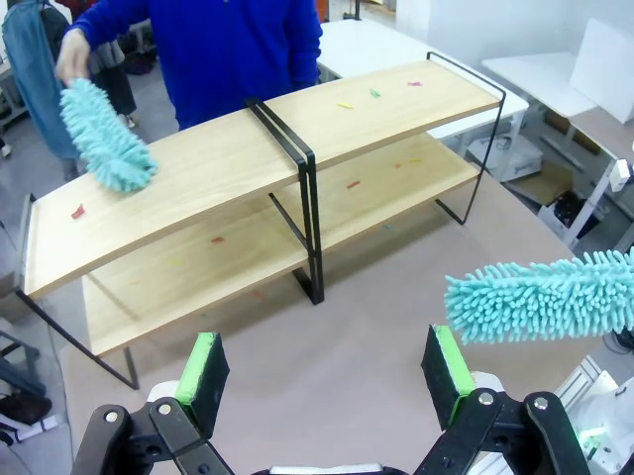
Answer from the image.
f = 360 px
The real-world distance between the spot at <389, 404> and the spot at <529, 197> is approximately 195.3cm.
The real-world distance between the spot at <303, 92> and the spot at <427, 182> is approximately 29.9cm.
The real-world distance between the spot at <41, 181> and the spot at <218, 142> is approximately 308.4cm.
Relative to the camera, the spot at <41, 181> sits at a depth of 250.2cm.
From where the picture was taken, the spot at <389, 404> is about 58.4cm away.
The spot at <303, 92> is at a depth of 58.3cm.
